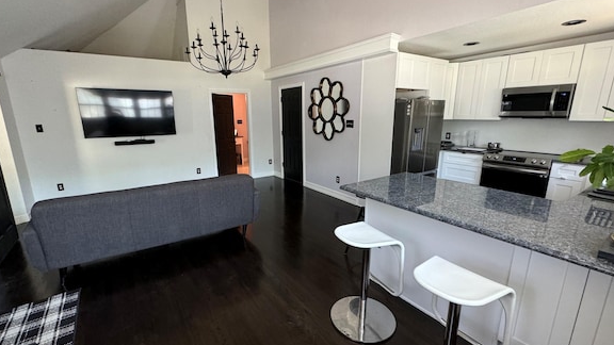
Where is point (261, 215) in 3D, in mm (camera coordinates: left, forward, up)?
(686, 4007, -646)

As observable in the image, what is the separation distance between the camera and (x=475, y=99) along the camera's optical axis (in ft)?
13.3

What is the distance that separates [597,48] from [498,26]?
122 cm

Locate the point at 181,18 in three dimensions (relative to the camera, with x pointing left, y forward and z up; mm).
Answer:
(2431, 5194, 2968)

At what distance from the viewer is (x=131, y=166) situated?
15.9 ft

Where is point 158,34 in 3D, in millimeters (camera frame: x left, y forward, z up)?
(3295, 5906, 3041)

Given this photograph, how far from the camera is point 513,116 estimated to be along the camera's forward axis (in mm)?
3690

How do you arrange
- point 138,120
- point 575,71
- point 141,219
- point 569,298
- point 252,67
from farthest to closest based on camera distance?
point 252,67, point 138,120, point 575,71, point 141,219, point 569,298

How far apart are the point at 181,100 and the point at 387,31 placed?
12.4ft

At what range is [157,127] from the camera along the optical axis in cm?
484

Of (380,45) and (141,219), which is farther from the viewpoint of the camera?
(380,45)

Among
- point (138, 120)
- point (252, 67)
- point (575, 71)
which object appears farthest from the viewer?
point (252, 67)

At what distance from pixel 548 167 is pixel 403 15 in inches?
98.1

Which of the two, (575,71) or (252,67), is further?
(252,67)

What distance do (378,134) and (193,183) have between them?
258cm

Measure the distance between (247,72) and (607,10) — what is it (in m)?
5.16

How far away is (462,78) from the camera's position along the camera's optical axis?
415 cm

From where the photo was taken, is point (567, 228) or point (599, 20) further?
point (599, 20)

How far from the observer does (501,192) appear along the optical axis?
207 centimetres

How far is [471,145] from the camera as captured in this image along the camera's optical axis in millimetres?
4463

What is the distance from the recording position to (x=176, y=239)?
2726 millimetres

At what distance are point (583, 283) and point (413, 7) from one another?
3022 millimetres

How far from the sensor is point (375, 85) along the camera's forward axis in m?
3.86
